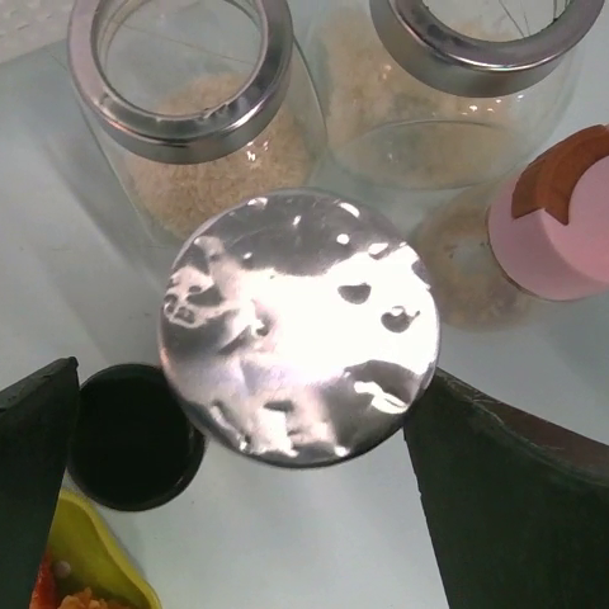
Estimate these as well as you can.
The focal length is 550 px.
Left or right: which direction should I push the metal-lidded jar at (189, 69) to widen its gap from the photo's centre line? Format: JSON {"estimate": "left"}
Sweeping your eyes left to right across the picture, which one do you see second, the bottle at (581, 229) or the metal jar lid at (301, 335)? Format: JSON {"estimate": "the bottle"}
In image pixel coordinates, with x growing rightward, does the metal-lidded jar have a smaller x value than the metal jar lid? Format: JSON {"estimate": "yes"}
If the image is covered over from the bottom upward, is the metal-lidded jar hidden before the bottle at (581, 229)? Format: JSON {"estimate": "no"}
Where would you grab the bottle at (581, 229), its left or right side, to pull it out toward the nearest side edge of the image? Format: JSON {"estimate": "right"}
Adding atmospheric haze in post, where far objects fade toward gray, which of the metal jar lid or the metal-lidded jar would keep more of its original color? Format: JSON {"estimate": "the metal jar lid"}
